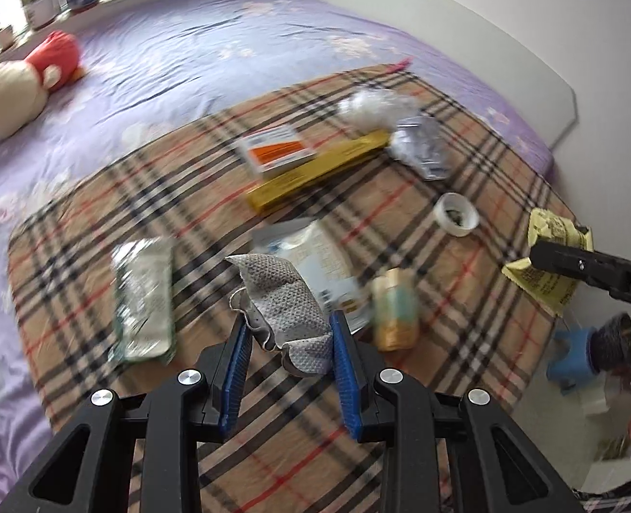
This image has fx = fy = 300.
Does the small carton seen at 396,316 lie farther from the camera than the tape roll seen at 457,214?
no
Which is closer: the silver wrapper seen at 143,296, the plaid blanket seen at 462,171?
silver wrapper
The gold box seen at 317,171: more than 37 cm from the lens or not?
no
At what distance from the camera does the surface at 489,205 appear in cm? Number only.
26.4
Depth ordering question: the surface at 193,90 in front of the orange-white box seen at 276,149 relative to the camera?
no
